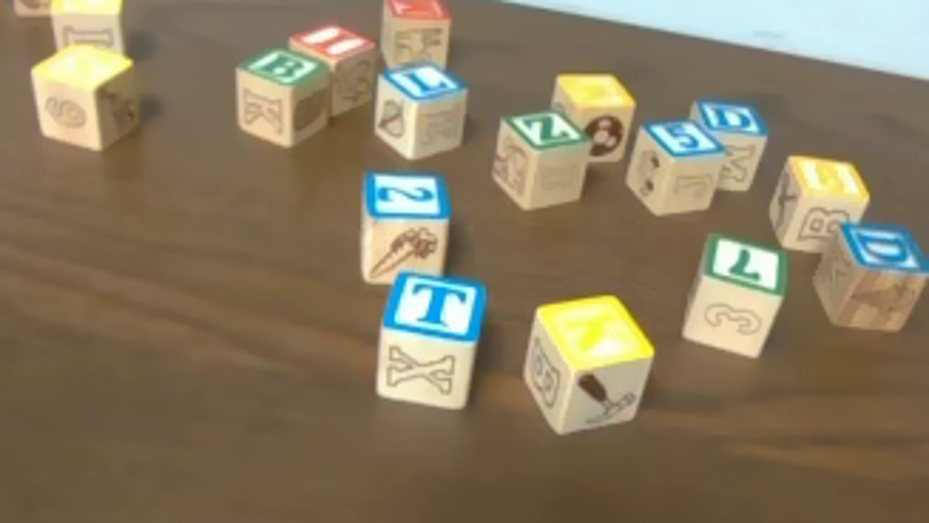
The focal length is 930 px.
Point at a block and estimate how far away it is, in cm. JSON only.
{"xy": [586, 351], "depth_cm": 28.4}
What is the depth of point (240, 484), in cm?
26.4
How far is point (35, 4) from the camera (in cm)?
46.6
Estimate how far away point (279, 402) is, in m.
0.29
